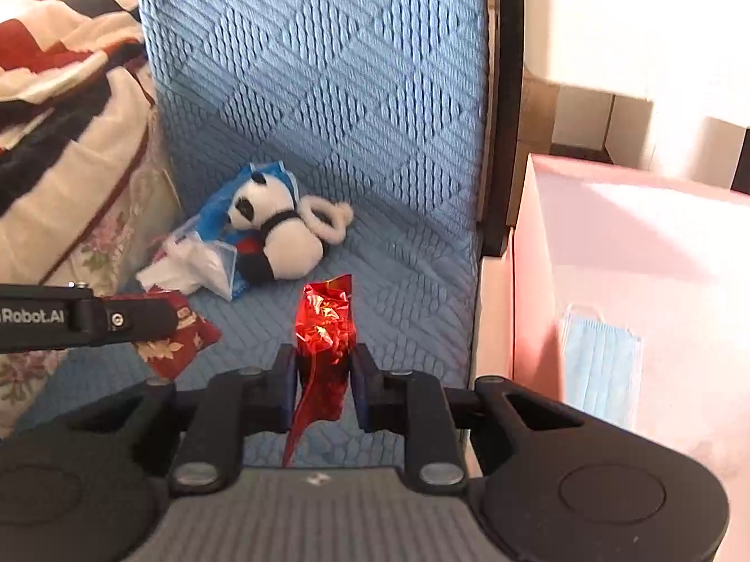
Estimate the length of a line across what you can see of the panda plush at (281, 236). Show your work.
Real size ≈ 9.9 cm
Endpoints: (228, 217), (324, 253)
Size in the image = sqrt((324 - 228)^2 + (253 - 217)^2) = 103 px
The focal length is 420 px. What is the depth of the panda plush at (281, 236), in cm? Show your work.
Distance = focal length * real size / size in the image = 420 * 9.9 / 103 = 40.4 cm
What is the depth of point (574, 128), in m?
1.15
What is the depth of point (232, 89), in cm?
42.1
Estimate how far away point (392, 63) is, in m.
0.35
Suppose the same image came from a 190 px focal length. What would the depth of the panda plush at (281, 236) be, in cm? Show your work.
Distance = focal length * real size / size in the image = 190 * 9.9 / 103 = 18.3 cm
